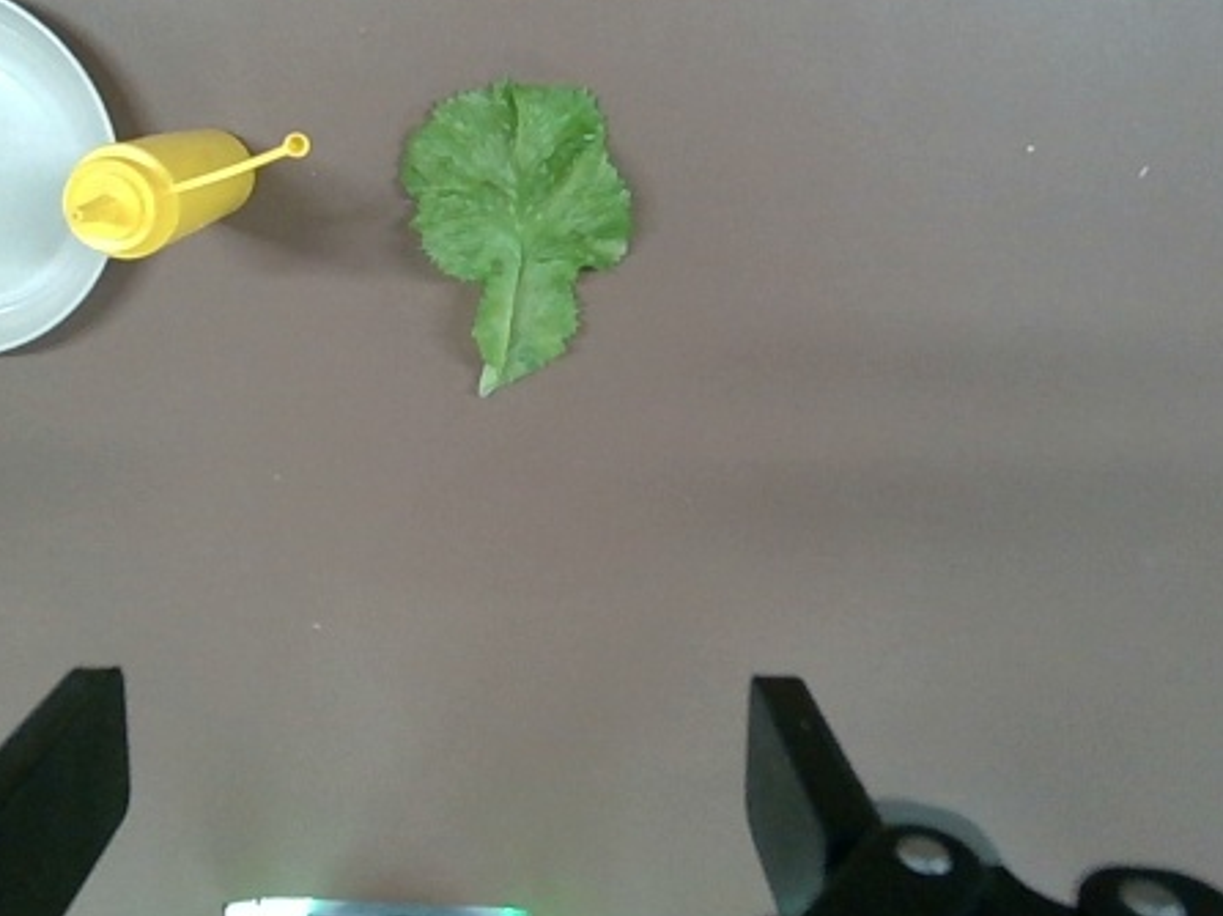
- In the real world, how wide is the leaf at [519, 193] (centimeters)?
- about 10.9cm
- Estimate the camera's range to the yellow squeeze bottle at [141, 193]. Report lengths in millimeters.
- about 423mm
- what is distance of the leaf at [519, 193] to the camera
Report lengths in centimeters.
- about 55.8cm
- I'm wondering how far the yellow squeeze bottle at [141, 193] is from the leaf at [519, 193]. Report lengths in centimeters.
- about 20.3cm
